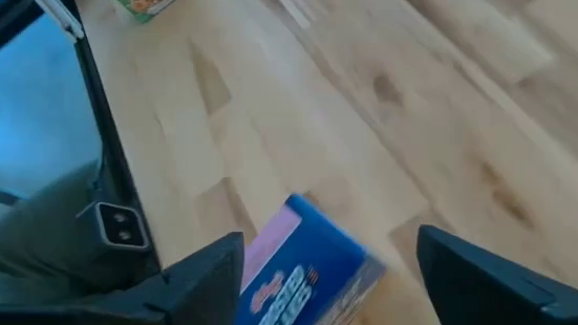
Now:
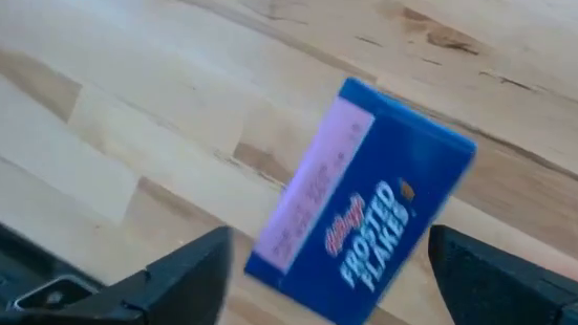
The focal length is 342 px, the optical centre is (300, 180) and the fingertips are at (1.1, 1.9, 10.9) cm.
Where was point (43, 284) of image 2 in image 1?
[118, 205]
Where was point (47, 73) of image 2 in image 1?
[218, 81]
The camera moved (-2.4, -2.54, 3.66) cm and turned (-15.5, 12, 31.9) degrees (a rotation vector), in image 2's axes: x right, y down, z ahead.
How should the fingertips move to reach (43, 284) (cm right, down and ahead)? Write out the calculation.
In image 1: (118, 205)
Lens distortion: small
With the camera's turn undone = (118, 205) rotated by (15.5, -12, -31.9) degrees = (45, 239)
Disparity in y = 239 - 284 = -45 px
Pixels from centre = 239 - 180 = 59 px
Depth = (focal length × move down - pixels from centre × move ahead) / disparity = (342 × (-2.54) - 59 × 3.66) / (-45) = (-868.68 - 215.94) / (-45) = -1084.62 / (-45) = 24.1 cm
Right of the camera ≈ -18.4 cm
Down from the camera ≈ 7.4 cm
Offset = (right, down, depth) - fingertips = (-18.4, 7.4, 24.1) - (1.1, 1.9, 10.9) = (-19.5, 5.5, 13.2) cm
Is that point where the fingertips would close? no
